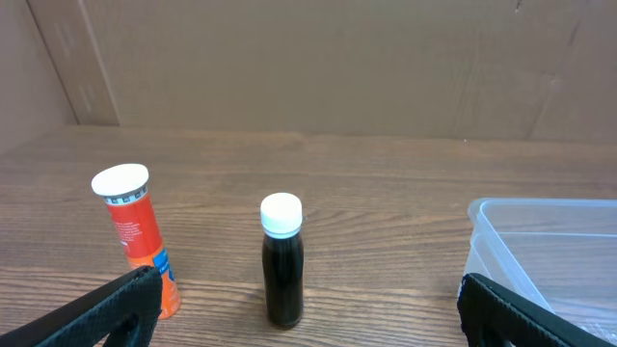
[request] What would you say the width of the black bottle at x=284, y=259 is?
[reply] 2.9 cm.
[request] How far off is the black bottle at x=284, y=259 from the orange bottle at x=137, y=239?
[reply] 10.5 cm.
